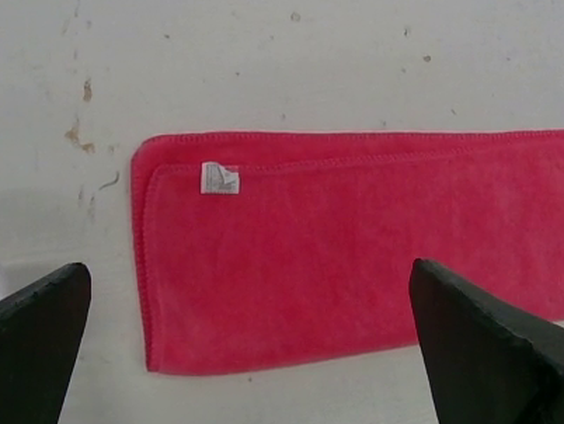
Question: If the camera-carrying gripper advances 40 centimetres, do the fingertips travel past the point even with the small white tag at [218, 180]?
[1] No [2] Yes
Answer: 2

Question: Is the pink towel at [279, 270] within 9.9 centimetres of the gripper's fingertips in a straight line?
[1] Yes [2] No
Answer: 2

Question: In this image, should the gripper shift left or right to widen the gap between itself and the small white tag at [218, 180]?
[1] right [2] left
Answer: 1

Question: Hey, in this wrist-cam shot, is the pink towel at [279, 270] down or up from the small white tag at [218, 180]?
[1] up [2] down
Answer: 2

